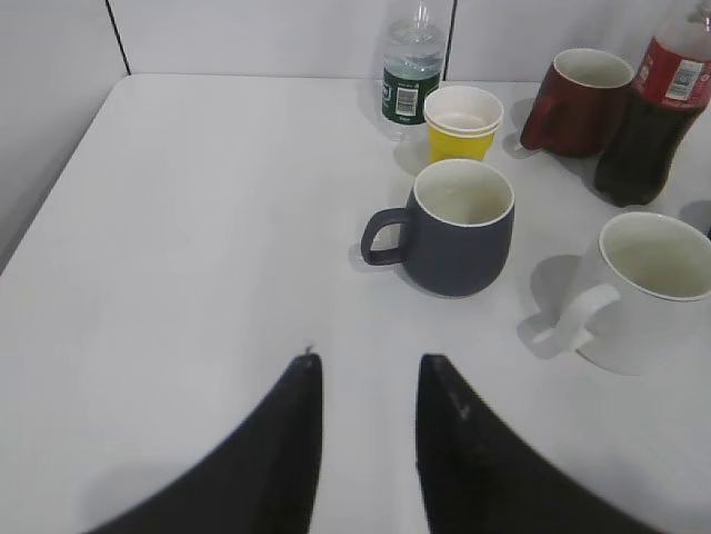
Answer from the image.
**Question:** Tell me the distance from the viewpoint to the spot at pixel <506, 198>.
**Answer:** 42.9 cm

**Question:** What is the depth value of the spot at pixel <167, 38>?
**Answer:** 65.3 cm

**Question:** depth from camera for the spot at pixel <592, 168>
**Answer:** 56.8 cm

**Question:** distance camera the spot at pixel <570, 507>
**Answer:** 6.6 cm

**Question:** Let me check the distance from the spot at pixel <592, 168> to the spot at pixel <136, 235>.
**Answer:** 45.3 cm

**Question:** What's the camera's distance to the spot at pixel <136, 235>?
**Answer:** 49.1 cm

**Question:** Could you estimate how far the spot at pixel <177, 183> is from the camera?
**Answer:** 54.1 cm

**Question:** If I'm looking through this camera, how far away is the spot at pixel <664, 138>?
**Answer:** 47.1 cm

